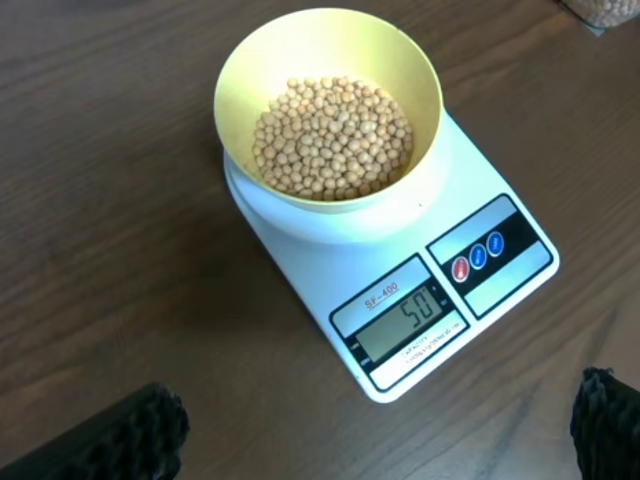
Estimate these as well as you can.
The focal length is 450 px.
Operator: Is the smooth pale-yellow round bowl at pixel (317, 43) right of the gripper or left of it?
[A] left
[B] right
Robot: A
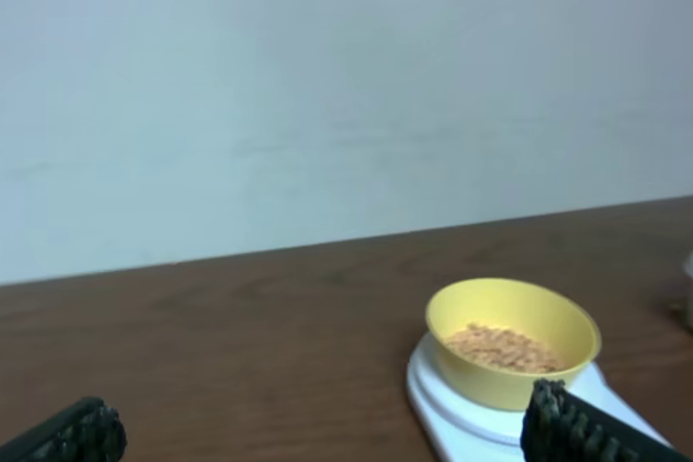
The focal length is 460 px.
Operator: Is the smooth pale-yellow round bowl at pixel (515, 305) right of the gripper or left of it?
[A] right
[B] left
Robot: A
